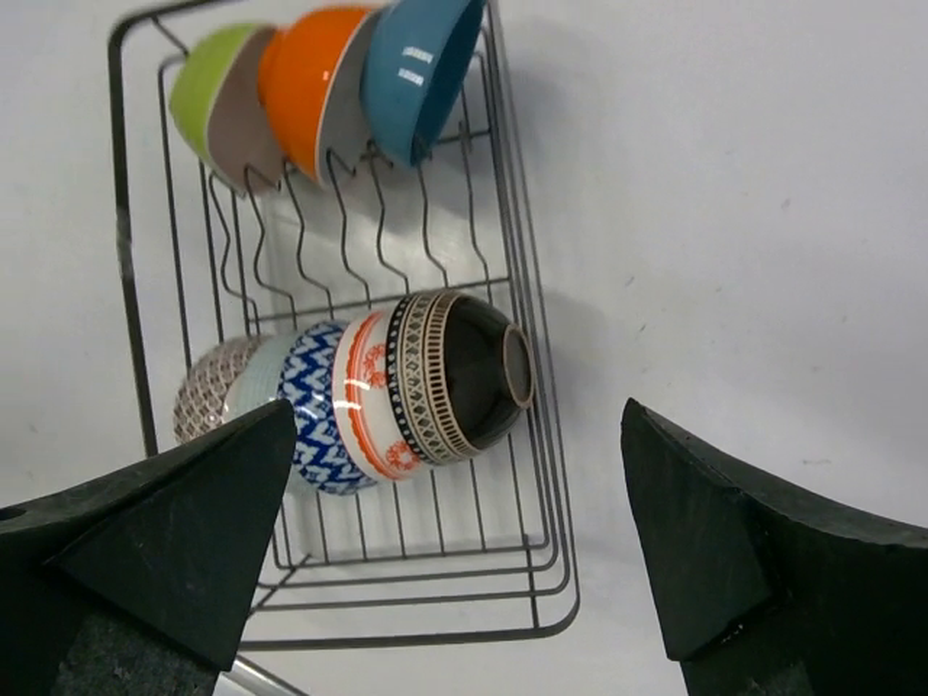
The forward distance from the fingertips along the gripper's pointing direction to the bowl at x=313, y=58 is 24.4 cm.
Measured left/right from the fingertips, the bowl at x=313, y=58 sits 8.7 cm to the left.
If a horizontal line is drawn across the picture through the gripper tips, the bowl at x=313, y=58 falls above it.
